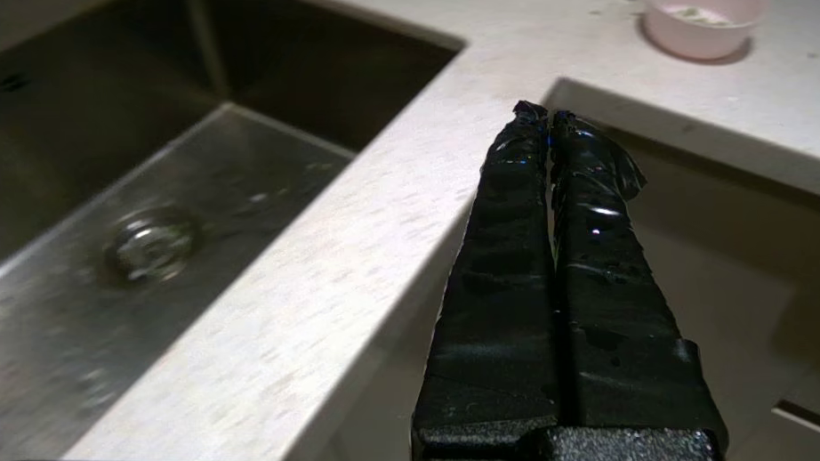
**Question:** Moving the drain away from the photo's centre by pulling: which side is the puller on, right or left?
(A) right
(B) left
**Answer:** B

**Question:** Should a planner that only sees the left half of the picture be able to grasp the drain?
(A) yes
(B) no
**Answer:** A

